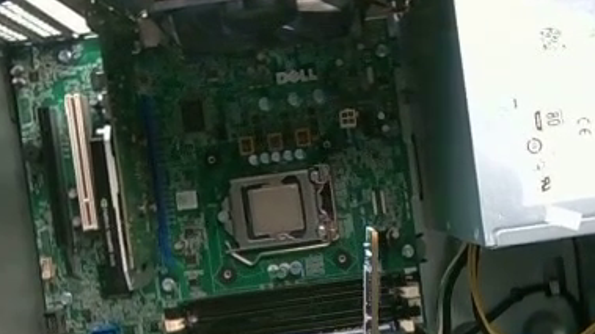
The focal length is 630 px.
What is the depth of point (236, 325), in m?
0.401
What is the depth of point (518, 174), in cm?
26.9
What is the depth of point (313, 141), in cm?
40.7
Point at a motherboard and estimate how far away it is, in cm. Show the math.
Pixel: (206, 187)
Edges: (35, 226), (409, 183)
Apparent size = sqrt((409 - 35)^2 + (226 - 183)^2) = 376 px
Actual size: about 24.6 cm
Depth = focal length * actual size / apparent size = 630 * 24.6 / 376 = 41.2 cm
